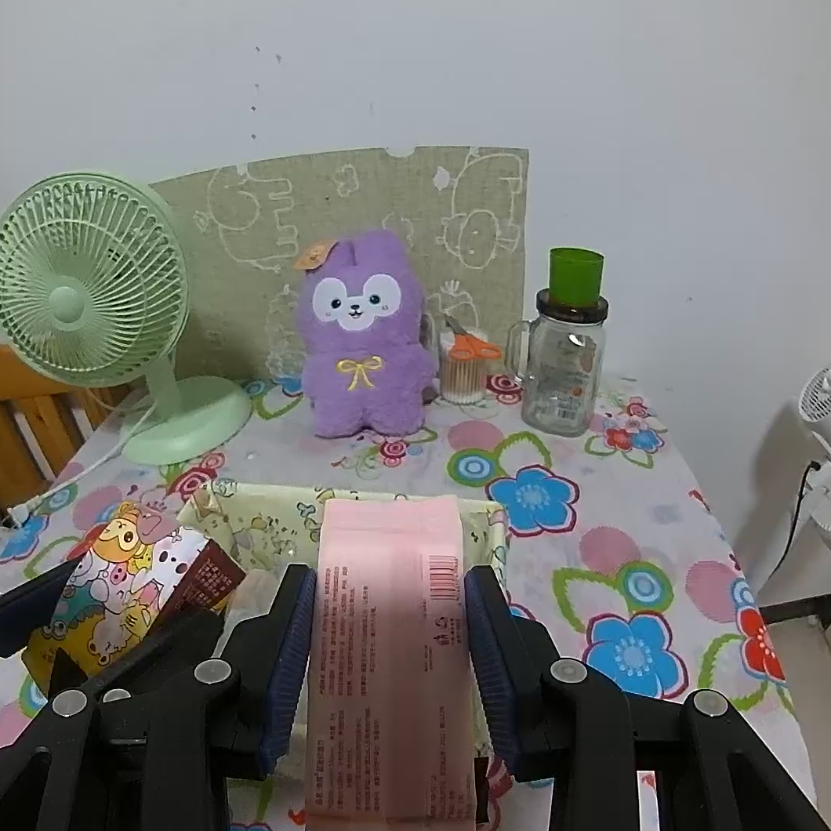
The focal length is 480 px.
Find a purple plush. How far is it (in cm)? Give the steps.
Pixel: (360, 308)
Edge pixels: (304, 340), (418, 330)
Size in the image = √((418 - 304)² + (340 - 330)²) = 114 px
True size ≈ 11.9 cm
Depth = focal length × true size / size in the image = 480 × 11.9 / 114 = 50.1 cm
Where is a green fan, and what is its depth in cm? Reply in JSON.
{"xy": [85, 276], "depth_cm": 32.2}
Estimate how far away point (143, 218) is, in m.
0.320
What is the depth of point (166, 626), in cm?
11.7
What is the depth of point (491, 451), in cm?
47.1
